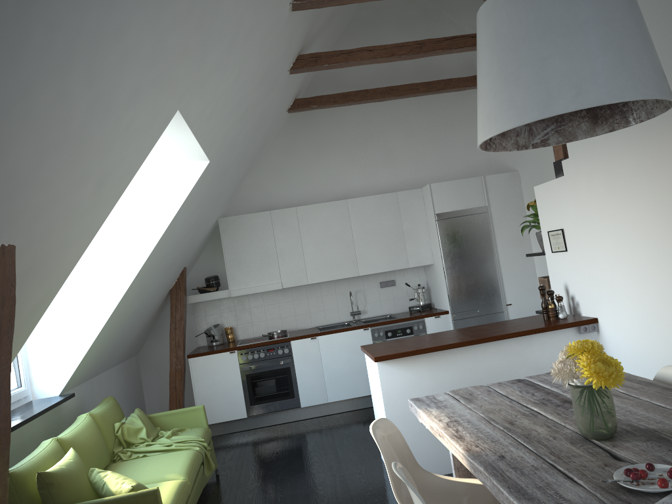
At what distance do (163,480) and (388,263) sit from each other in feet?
12.4

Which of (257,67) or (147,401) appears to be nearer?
(257,67)

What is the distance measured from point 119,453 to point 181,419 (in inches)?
28.5

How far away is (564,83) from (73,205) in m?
2.11

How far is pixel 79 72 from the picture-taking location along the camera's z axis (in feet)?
6.69

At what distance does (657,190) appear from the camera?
11.1 ft

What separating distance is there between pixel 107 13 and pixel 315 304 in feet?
17.7

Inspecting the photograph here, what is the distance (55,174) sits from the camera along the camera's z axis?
2318 mm

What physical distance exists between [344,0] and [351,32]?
10.7 feet

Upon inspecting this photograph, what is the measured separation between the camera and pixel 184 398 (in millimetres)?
6958

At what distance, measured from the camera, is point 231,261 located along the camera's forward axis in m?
6.63

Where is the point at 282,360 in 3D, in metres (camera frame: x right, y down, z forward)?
(-0.58, 1.18, 6.35)

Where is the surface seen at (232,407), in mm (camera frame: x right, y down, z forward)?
(-1115, 1674, 6276)

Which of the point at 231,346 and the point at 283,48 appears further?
the point at 231,346

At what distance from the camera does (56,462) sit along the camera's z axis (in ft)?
11.0

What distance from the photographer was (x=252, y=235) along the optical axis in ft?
21.9

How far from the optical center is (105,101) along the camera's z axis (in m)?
2.36

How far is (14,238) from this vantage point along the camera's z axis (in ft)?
7.57

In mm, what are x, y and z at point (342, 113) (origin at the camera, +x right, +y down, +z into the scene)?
(86, -1732, 7297)

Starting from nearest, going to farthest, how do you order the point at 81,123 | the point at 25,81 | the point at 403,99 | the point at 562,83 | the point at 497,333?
1. the point at 25,81
2. the point at 562,83
3. the point at 81,123
4. the point at 497,333
5. the point at 403,99

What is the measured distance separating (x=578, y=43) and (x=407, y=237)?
16.2 ft

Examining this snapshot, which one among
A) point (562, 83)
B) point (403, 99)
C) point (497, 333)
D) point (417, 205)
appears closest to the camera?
point (562, 83)

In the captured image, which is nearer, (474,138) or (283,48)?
(283,48)
